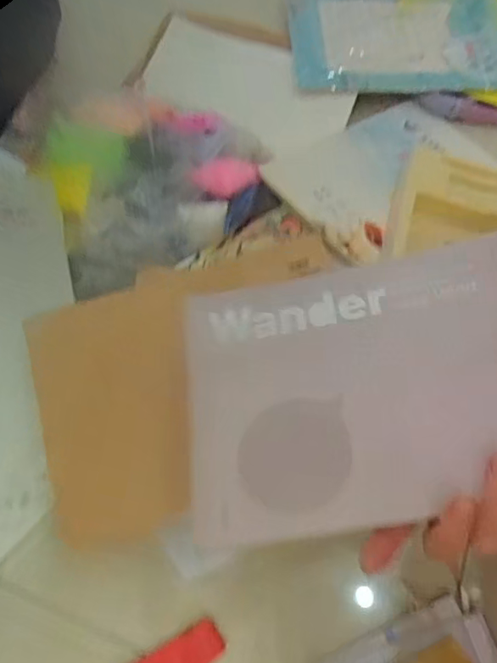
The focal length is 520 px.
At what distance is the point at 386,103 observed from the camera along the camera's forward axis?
600mm

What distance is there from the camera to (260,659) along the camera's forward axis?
0.394m

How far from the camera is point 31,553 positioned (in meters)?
0.431

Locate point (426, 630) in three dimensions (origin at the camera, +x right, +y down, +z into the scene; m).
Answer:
(0.136, 0.228, 0.395)

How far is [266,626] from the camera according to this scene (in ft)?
1.331

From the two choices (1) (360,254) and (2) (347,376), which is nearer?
(2) (347,376)

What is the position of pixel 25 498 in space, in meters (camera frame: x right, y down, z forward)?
(-0.194, 0.145, 0.449)

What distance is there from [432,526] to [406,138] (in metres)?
0.460

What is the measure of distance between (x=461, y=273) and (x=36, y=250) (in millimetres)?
353

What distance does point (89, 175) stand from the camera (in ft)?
1.506

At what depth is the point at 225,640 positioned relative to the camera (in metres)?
0.401

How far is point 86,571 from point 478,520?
0.311m

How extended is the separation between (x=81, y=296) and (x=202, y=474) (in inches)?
8.21

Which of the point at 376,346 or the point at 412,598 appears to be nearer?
the point at 376,346

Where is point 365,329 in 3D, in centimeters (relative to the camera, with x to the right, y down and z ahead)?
(8.4, -0.2, 37.4)

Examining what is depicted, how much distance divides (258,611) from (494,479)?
229 millimetres

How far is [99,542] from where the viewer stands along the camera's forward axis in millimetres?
434

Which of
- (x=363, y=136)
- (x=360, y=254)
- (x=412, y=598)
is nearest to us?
(x=412, y=598)

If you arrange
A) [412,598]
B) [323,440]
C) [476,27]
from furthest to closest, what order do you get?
[476,27] → [412,598] → [323,440]

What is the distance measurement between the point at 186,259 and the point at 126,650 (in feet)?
1.093

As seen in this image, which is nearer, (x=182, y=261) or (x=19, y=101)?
(x=182, y=261)

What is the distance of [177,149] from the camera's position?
47.8 cm

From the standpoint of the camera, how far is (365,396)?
345 millimetres
